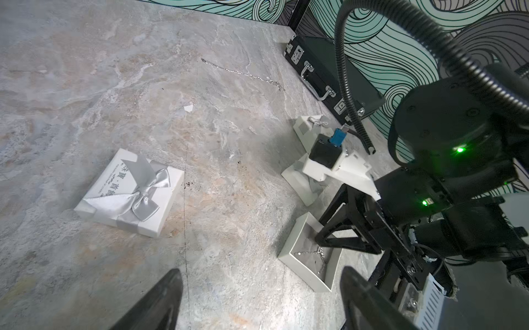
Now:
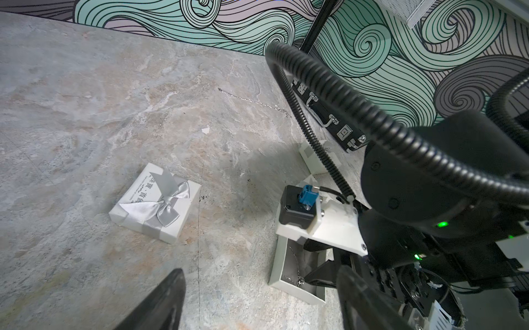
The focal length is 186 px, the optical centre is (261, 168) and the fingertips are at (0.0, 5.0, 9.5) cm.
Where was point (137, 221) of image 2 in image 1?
[109, 217]
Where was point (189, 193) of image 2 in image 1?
[170, 181]
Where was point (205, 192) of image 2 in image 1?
[190, 178]
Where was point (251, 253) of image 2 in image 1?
[244, 241]
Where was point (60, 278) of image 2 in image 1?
[24, 286]
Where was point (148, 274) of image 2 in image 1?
[129, 272]
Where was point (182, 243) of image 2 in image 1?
[166, 235]
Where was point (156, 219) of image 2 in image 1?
[131, 214]
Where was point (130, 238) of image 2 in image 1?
[106, 234]
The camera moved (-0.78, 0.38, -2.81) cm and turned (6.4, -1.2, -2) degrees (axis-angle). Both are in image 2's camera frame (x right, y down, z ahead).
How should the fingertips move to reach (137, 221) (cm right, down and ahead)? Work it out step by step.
Same point in image 1: (109, 217)
Lens distortion: small
Without the rotation = (109, 217) rotated by (-6.4, 1.2, 2) degrees = (108, 233)
Shift in x = 108 - 137 = -29 px
Pixels from centre = 108 - 261 = -153 px
Depth = (focal length · move right - pixels from centre · move ahead) / shift = (186 · (-0.78) - (-153) · (-2.81)) / (-29) = (-145.08 - 429.93) / (-29) = -575.01 / (-29) = 19.8 cm
Right of the camera ≈ -13.1 cm
Down from the camera ≈ 5.3 cm
From the fingertips = (right, down, depth) - fingertips = (-13.1, 5.3, 19.8) - (0.0, 5.0, 9.5) = (-13.1, 0.3, 10.3) cm
Is that point where the fingertips would close? no
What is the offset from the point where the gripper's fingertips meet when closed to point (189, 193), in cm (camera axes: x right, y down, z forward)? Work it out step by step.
Same point in image 1: (170, 181)
Lens distortion: small
Without the rotation = (170, 181) rotated by (-6.4, 1.2, 2) degrees = (173, 199)
Shift in x = 173 - 189 = -16 px
Pixels from centre = 173 - 261 = -88 px
Depth = (focal length · move right - pixels from centre · move ahead) / shift = (186 · (-0.78) - (-88) · (-2.81)) / (-16) = (-145.08 - 247.28) / (-16) = -392.36 / (-16) = 24.5 cm
Right of the camera ≈ -9.4 cm
Down from the camera ≈ 3.1 cm
From the fingertips = (right, down, depth) - fingertips = (-9.4, 3.1, 24.5) - (0.0, 5.0, 9.5) = (-9.4, -1.9, 15.0) cm
Is that point where the fingertips would close? no
